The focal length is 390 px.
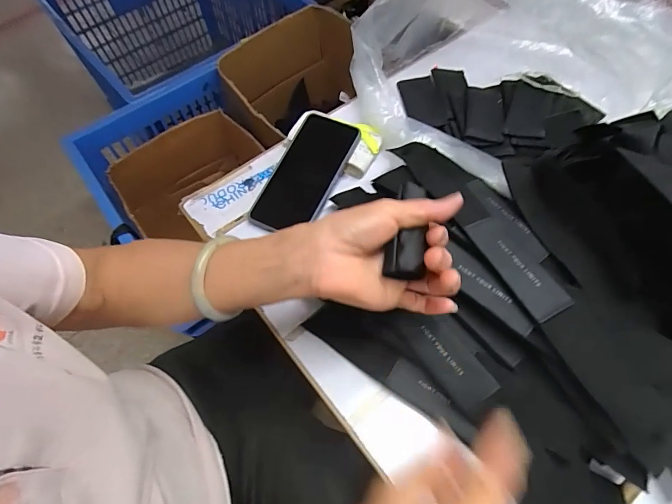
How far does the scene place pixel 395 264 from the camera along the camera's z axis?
286mm

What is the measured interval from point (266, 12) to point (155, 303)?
1.421m

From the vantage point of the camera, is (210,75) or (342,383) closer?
(342,383)

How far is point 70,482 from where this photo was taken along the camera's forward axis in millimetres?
228

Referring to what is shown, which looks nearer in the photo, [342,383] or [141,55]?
[342,383]

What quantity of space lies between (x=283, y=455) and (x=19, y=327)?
304 millimetres

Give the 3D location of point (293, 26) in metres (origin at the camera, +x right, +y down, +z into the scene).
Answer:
(-0.116, -0.614, 1.074)

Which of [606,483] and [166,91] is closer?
[606,483]

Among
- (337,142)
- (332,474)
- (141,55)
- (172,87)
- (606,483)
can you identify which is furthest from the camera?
(141,55)

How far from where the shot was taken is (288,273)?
0.281 meters

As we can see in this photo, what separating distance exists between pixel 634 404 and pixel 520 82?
1.402 ft

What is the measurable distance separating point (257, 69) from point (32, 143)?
144.8 centimetres

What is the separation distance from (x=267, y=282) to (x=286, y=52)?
1.033 m

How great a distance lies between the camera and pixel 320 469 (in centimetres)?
43.5

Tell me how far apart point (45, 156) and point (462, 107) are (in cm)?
212.0

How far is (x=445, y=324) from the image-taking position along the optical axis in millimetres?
362

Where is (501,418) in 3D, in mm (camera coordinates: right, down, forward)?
(102, 103, 244)

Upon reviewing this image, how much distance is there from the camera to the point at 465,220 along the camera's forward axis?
37.1 centimetres

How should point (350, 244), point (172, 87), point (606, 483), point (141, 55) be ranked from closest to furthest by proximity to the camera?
point (350, 244) < point (606, 483) < point (172, 87) < point (141, 55)

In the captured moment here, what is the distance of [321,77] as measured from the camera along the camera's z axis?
3.923 feet

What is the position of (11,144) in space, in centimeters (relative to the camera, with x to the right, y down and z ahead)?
(-154.2, -50.9, 187.5)

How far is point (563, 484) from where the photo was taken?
318 mm

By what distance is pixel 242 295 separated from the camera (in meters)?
0.302
